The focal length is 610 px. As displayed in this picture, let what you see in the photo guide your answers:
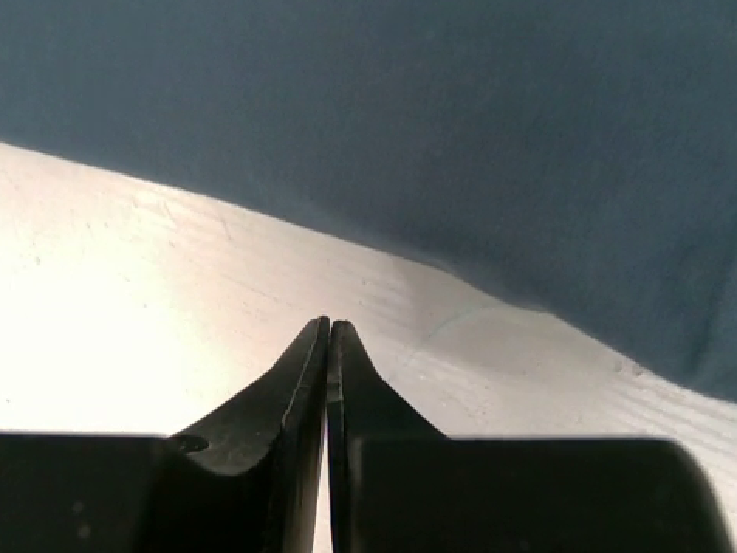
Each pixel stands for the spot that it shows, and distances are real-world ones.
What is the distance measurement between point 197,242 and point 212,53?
0.06 m

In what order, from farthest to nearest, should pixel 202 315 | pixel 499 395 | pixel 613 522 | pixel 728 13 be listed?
pixel 202 315 → pixel 499 395 → pixel 728 13 → pixel 613 522

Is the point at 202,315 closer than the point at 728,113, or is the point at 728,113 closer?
the point at 728,113

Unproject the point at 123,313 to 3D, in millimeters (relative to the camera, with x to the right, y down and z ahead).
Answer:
(-90, 14, 221)

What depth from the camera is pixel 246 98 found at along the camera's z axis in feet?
0.55

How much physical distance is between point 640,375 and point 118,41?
0.18 m

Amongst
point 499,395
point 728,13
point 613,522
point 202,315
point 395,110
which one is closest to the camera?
point 613,522

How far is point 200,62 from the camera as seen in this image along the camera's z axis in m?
0.17

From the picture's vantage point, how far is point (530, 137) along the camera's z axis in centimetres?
14.2

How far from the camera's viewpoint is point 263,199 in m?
0.17

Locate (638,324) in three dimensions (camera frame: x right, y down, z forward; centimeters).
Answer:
(6.0, 1.1, 13.7)

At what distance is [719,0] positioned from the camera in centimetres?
12.6

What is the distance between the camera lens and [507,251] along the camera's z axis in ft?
0.48

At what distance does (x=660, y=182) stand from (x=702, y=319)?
31 mm

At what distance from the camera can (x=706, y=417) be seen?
0.17m

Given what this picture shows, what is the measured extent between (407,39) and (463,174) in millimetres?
37

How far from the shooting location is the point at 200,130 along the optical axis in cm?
17.4

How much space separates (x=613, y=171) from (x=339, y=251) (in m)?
0.08

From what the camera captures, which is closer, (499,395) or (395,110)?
(395,110)

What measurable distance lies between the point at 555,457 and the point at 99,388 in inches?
9.20

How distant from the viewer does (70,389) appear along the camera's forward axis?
239mm

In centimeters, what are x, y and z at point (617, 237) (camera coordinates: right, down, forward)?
(5.6, -0.9, 13.7)

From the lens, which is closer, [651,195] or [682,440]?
[651,195]
